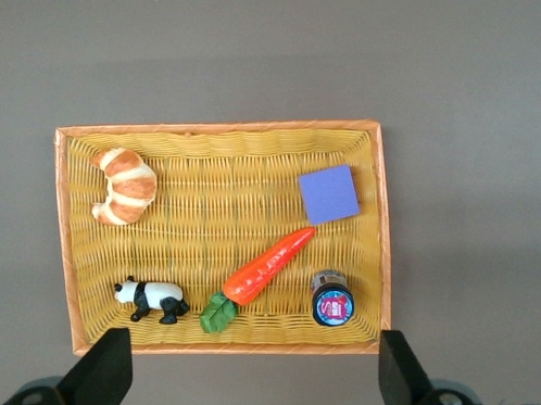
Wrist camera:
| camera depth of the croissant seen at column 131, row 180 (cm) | 52 |
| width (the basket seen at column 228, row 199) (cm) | 28 |
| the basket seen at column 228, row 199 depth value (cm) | 57 |
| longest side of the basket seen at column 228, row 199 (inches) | 16 |
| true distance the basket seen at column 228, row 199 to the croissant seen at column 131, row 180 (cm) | 13 |
